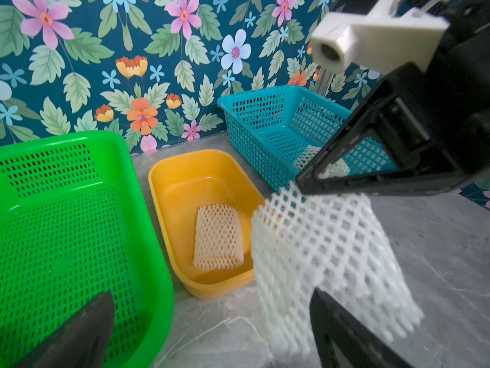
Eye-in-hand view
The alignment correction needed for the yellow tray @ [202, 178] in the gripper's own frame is 3 cm left and 10 cm down.
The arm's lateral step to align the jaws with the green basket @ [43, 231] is 29 cm left.
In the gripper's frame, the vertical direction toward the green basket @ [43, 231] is down.
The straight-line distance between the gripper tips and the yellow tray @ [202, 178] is 35 cm.
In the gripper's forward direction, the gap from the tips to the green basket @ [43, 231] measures 21 cm.
